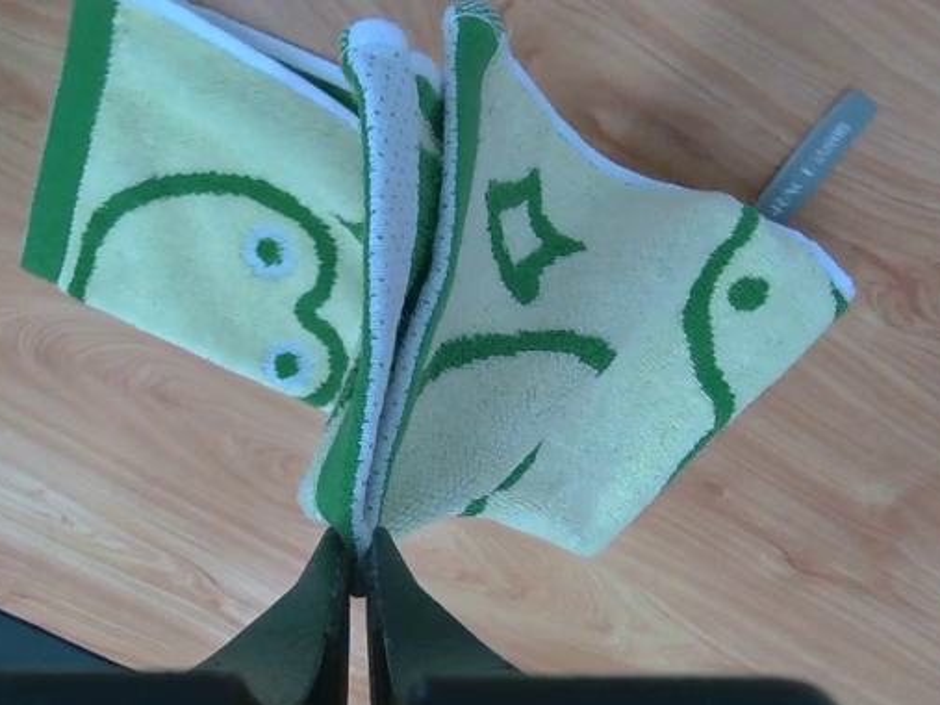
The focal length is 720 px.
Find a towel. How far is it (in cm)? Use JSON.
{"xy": [197, 212], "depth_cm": 26.9}
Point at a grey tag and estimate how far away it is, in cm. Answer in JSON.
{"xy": [851, 112], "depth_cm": 23.7}
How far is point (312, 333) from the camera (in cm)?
28.8
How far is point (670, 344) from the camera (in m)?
0.254
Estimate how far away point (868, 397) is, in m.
0.284
